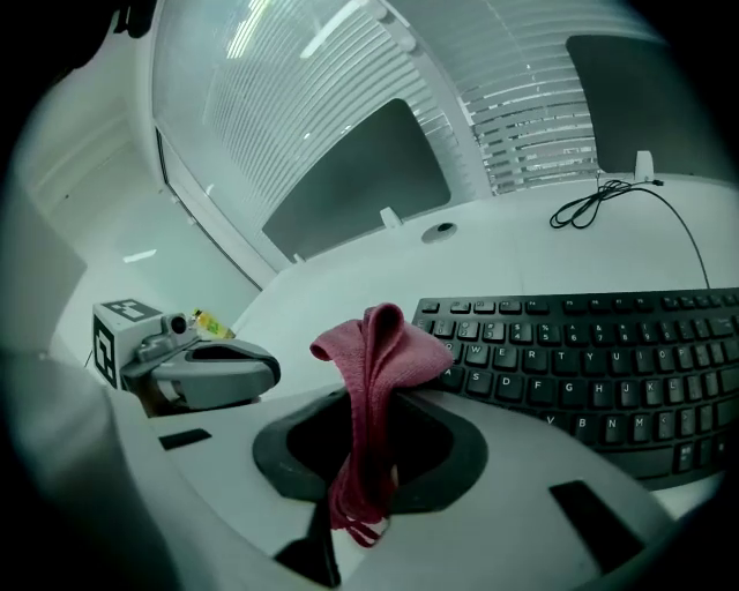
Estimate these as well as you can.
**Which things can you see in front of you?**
A red cloth, a black keyboard, a coiled black cable, another gripper, a white box with black-and-white markers, dark desk panels and window blinds.

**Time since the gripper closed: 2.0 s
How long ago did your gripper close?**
2.0 s ago

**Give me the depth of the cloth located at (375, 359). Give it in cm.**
9.8

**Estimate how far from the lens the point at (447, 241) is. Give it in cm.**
26.8

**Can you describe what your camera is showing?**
A fisheye view of a white desk by windows with blinds, where your gripper holds a red cloth beside a black keyboard and another gripper is off to the left.

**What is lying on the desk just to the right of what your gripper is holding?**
A black keyboard

